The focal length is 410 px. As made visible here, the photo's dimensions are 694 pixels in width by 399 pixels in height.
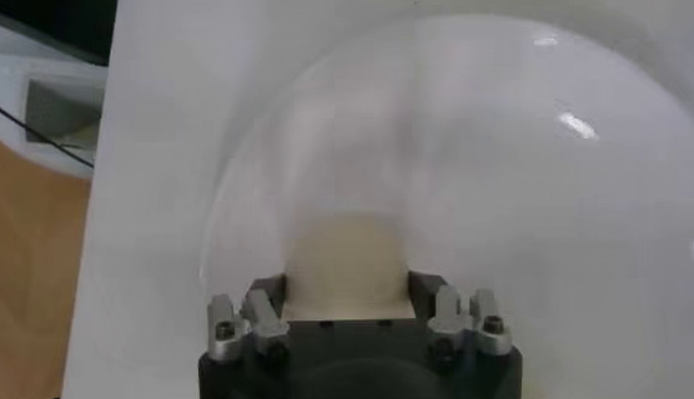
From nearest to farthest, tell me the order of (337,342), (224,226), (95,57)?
1. (337,342)
2. (224,226)
3. (95,57)

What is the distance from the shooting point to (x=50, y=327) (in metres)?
1.028

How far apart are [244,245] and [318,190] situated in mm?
56

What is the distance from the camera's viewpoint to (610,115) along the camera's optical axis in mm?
251

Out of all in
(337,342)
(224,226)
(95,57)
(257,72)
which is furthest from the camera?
(95,57)

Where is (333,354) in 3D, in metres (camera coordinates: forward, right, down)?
(0.149, -0.005, 0.056)

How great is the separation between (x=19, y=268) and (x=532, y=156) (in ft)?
4.128

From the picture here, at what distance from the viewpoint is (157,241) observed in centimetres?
26.4

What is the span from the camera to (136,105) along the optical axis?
27.0 centimetres

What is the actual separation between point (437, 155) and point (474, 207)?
0.040 m

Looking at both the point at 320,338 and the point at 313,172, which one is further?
the point at 313,172

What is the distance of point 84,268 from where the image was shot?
0.860 feet

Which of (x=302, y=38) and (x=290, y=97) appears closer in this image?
(x=290, y=97)

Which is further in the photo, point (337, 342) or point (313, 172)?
point (313, 172)

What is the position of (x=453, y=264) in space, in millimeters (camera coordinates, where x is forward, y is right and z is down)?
(258, 66, 41)

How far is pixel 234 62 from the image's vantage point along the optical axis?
27.1 centimetres

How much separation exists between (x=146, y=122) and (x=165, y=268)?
0.319 ft

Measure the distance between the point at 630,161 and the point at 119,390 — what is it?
349 mm

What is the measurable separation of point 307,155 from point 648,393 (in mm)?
249

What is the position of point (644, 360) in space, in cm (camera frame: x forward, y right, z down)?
(25.0, 17.9, 9.7)

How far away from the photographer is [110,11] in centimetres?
72.7

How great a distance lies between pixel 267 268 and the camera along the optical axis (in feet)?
0.820

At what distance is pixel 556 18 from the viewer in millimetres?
274
